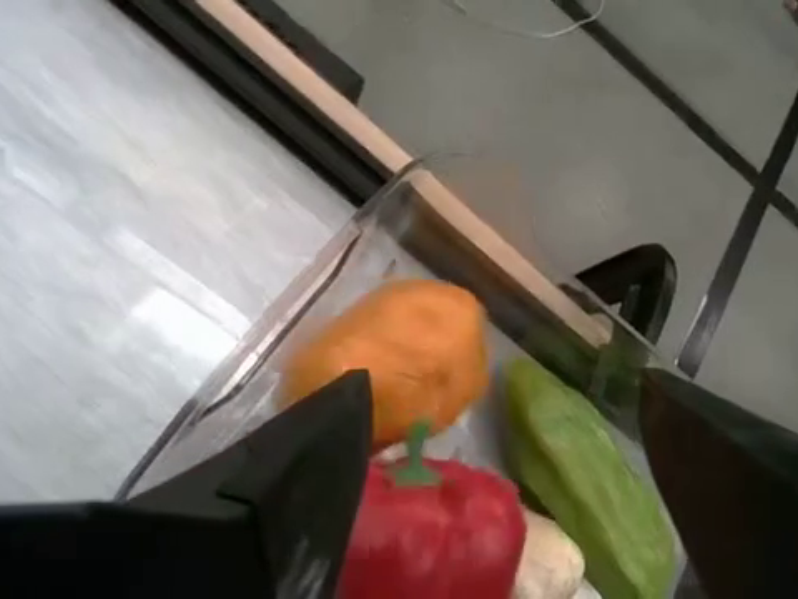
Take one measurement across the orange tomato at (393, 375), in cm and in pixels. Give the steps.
Actual span: about 6.1 cm
Endpoints: (345, 307), (434, 432)
Span in pixels = sqrt((434 - 345)^2 + (432 - 307)^2) = 153 px
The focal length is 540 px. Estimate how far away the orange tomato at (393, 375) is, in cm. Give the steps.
Distance = focal length * actual span / span in pixels = 540 * 6.1 / 153 = 21.5 cm
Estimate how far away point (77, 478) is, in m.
0.208
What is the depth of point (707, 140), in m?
1.677
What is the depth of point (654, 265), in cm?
30.0
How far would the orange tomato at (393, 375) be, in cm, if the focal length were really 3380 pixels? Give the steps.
Distance = focal length * actual span / span in pixels = 3380 * 6.1 / 153 = 134.8 cm
